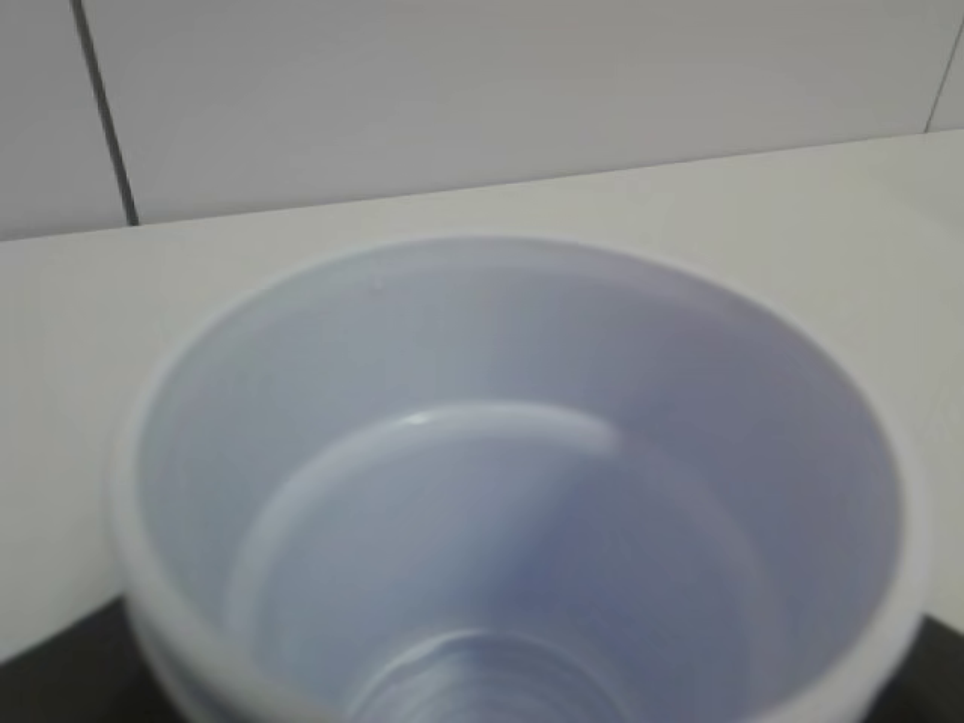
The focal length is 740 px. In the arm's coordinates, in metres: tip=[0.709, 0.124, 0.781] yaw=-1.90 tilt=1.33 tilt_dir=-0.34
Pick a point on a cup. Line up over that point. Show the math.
Cup: at (323, 463)
Spot straight below the gripper: (496, 533)
Offset right in the picture ≈ -0.024 m
Offset up in the picture ≈ -0.014 m (measured parallel to the ground, though from here the point appears above the landing spot)
Picture right, in the arm's axes = (cos(yaw), sin(yaw)) = (cos(-1.90), sin(-1.90)) = (-0.323, -0.946)
Picture up, in the arm's axes = (-sin(yaw), cos(yaw)) = (0.946, -0.323)
Move = offset right × picture right + offset up × picture up = -0.024 × (-0.323, -0.946) + (-0.014) × (0.946, -0.323) = (-0.005, 0.027) m
Goal = tip + move = (0.709, 0.124) + (-0.005, 0.027) = (0.704, 0.151) m
Length of the move = √((-0.005)² + 0.027²) = 0.027 m
Lined up before the move (within 0.02 m)? 0.027 ≥ 0.02, so no
